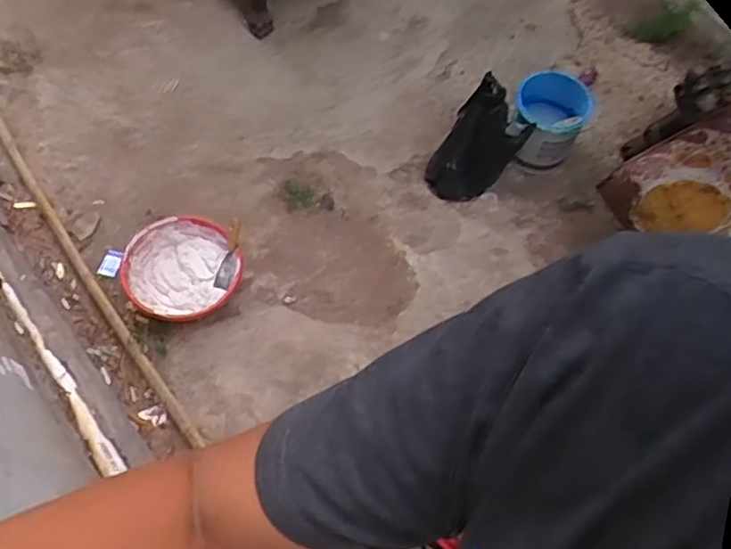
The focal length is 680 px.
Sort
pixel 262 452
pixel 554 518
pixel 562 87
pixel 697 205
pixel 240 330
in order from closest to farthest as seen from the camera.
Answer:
pixel 554 518, pixel 262 452, pixel 697 205, pixel 240 330, pixel 562 87

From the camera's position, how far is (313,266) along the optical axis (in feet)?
5.356

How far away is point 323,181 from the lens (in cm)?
173.5

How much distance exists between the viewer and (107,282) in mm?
1576

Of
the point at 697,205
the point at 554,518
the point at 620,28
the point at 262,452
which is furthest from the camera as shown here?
the point at 620,28

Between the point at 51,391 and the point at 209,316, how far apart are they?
35.5 cm

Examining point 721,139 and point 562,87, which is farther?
point 562,87

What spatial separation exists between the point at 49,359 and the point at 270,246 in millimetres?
549

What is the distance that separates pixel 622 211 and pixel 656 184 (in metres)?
0.088

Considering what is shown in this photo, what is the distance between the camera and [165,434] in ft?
4.663

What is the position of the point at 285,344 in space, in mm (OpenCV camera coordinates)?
(-180, 158, 1522)

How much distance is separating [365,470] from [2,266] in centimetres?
149.9

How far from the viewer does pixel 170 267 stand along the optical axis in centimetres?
157.8

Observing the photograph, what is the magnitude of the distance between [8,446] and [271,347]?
669mm

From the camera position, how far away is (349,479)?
289 mm

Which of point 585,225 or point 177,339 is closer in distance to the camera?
point 177,339

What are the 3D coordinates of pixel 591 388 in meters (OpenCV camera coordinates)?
(0.079, 0.040, 0.236)

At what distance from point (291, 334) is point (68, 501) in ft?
4.024

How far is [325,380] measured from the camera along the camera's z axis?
1470 mm

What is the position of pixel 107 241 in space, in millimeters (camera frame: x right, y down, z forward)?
(-631, -79, 1650)

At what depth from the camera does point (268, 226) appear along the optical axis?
167.1 cm

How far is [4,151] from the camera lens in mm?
1720

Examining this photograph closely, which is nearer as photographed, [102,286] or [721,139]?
[721,139]
